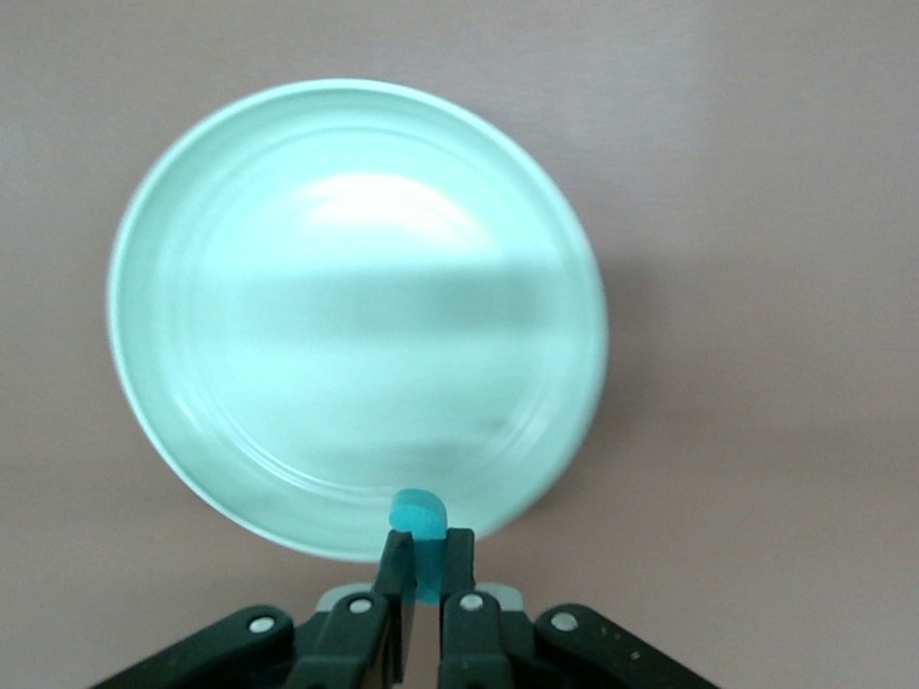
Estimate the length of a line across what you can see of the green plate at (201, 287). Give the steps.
Actual size ≈ 19.8 cm
Edge pixels: (118, 372), (595, 261)
Size in the image = √((595 − 118)² + (372 − 261)²) = 490 px
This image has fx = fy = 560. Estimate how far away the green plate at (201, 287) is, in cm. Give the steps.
Depth = focal length × actual size / size in the image = 560 × 19.8 / 490 = 22.6 cm
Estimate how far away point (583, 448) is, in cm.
26.0
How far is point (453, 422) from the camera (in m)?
0.251
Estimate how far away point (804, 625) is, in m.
0.282
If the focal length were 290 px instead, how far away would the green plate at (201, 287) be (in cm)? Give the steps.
Depth = focal length × actual size / size in the image = 290 × 19.8 / 490 = 11.7 cm
